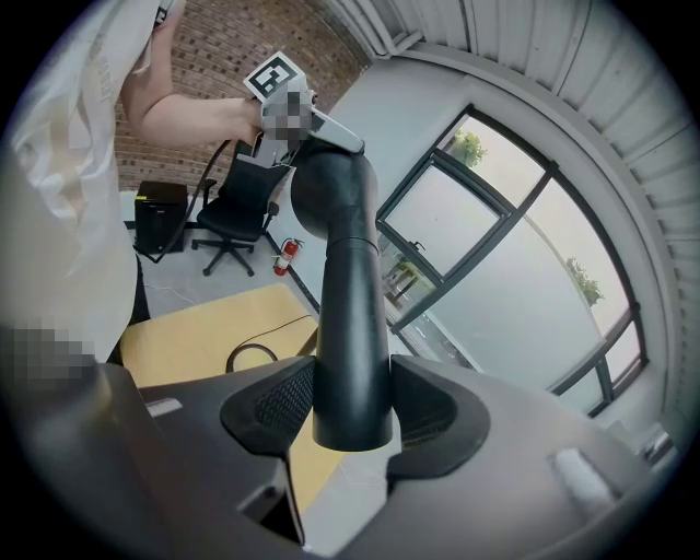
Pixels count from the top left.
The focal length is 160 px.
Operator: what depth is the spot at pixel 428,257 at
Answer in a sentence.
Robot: The spot at pixel 428,257 appears at a camera distance of 138 centimetres.
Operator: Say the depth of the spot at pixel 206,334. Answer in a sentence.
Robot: The spot at pixel 206,334 is at a depth of 36 centimetres.
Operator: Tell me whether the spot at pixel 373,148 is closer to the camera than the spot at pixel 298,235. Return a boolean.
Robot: true
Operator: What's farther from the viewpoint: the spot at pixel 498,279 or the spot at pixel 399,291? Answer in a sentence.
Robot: Of the spot at pixel 498,279 and the spot at pixel 399,291, the more remote from the camera is the spot at pixel 399,291.
